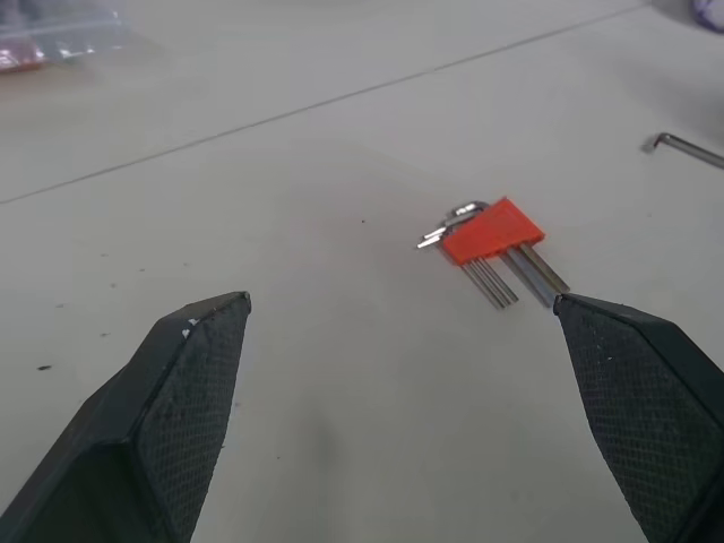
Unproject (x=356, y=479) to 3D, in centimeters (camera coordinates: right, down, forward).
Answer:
(-0.2, 6.4, 13.7)

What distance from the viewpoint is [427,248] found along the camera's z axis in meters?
0.22

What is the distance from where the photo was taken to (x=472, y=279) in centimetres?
21.3

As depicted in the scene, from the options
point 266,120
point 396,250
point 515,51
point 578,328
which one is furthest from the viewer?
point 515,51

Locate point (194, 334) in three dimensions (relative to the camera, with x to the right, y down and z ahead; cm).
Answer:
(-2.7, 1.0, 7.2)

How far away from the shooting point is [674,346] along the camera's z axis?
69mm

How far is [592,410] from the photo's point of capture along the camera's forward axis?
0.09 meters

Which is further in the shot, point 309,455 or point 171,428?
point 309,455

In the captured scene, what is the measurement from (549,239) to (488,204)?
0.04m

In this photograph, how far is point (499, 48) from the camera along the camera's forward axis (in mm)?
368

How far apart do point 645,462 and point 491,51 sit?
0.37 metres

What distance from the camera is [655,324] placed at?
0.07 meters

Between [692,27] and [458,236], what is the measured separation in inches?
16.73

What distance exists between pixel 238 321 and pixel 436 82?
0.29m

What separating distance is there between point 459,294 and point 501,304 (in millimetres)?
20

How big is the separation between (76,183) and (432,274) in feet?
0.62

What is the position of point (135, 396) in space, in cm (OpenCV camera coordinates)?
(-3.1, 1.7, 6.0)

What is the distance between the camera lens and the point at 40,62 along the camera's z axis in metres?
0.27

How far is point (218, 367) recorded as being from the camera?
0.08 m

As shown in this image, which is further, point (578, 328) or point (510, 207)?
point (510, 207)

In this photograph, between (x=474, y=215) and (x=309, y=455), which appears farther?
(x=474, y=215)

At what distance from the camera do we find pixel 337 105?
293 mm

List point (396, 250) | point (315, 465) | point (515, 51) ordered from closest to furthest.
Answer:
point (315, 465) < point (396, 250) < point (515, 51)
